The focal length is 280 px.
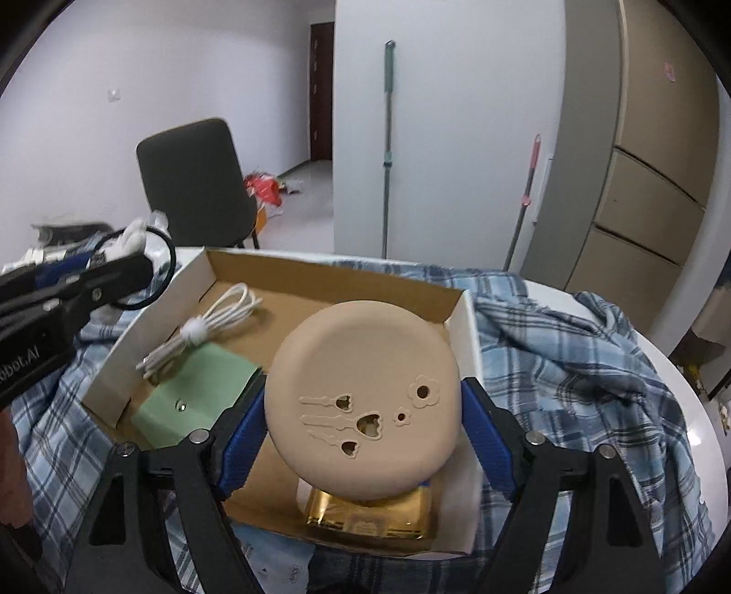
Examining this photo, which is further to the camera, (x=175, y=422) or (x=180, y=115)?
(x=180, y=115)

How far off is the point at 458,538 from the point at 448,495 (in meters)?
0.031

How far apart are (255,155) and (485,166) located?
2.319 meters

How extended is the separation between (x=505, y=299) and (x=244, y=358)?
0.829 feet

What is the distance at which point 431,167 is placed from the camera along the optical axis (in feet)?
3.431

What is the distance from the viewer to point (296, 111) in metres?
2.842

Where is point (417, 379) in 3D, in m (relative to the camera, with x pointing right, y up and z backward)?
(0.020, -0.028, -0.103)

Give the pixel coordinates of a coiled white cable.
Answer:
(206, 325)

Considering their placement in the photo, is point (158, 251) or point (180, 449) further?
point (158, 251)

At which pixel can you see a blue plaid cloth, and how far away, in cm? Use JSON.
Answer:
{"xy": [571, 366], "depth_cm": 16.9}

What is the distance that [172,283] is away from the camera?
19.6cm

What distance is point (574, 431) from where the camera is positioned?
150mm

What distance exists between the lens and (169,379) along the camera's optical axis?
0.166 meters

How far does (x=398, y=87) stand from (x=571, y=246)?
876 millimetres

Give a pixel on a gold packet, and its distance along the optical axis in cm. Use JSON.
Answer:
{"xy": [366, 512], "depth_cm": 10.2}

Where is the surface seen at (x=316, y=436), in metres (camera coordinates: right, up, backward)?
(-0.017, -0.046, -0.090)

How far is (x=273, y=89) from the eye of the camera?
7.356ft

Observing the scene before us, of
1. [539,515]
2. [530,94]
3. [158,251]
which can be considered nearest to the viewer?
[539,515]

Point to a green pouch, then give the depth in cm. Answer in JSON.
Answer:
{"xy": [192, 398], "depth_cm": 15.8}

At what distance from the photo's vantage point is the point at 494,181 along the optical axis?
3.313 ft

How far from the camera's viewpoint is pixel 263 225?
6.707 feet
